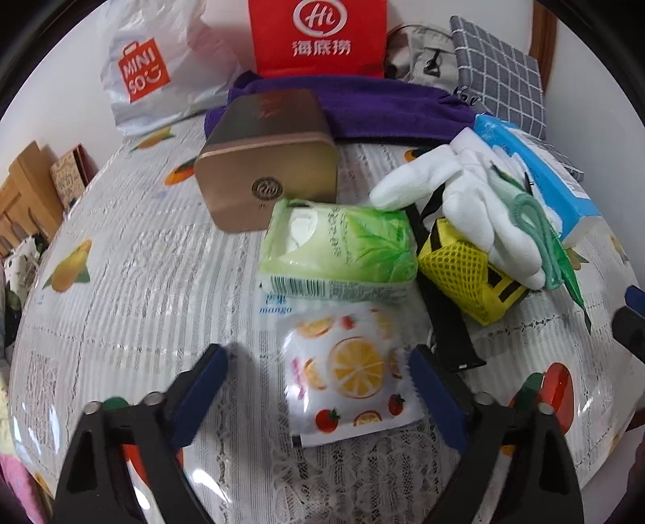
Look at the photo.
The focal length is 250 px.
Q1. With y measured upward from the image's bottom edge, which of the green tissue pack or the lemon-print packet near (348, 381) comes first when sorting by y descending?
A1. the green tissue pack

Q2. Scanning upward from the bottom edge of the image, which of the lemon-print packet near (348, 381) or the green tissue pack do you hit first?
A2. the lemon-print packet

